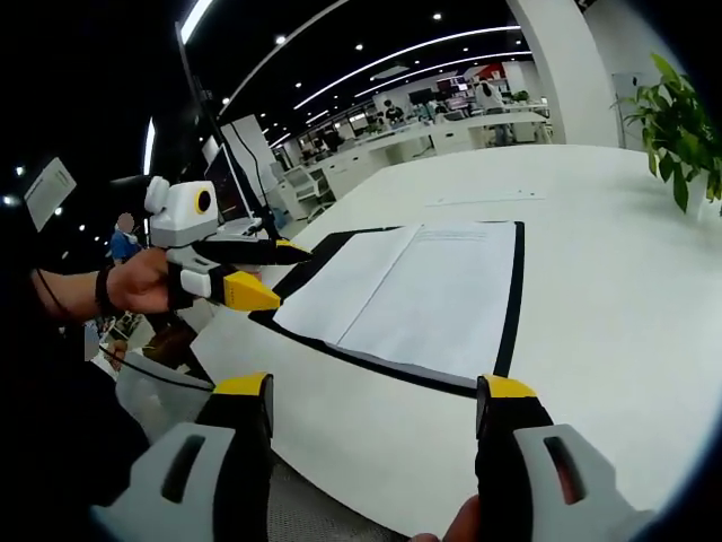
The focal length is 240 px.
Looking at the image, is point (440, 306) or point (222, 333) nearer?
point (440, 306)

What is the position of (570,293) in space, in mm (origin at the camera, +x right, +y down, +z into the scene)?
(242, 19, 213)

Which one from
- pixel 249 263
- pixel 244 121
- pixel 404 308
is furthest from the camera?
pixel 244 121

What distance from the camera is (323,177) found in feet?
10.364

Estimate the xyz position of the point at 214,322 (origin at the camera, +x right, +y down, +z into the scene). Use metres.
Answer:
(-0.408, 0.120, 0.527)

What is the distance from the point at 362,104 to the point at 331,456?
6511 millimetres

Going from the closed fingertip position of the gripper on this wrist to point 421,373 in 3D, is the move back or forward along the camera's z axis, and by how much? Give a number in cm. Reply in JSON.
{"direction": "forward", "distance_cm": 9.8}

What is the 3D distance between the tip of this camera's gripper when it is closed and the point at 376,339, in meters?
0.151

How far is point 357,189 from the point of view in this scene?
996 mm

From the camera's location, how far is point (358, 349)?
273mm

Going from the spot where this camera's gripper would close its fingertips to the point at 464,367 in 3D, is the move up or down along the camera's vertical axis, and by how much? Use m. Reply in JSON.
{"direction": "down", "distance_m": 0.022}

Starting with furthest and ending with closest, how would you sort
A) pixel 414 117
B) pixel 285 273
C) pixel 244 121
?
pixel 414 117 > pixel 244 121 > pixel 285 273

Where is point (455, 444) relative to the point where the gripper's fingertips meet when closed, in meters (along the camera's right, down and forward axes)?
(0.069, 0.081, 0.032)

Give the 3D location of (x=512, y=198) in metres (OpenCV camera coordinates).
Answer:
(0.313, -0.173, 0.436)

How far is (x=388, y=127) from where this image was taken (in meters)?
4.596

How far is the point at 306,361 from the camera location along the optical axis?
0.306m

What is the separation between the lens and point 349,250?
20.50 inches

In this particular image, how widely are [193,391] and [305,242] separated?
513 mm

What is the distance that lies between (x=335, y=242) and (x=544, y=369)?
52.3 cm

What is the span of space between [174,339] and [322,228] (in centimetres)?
133.3

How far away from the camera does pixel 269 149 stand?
4099 millimetres

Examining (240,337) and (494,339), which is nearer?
(494,339)

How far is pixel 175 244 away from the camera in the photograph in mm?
174

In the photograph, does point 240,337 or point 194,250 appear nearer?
point 194,250

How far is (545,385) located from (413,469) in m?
0.139

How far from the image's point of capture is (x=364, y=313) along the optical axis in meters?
0.322

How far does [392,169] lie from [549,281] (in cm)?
99.4
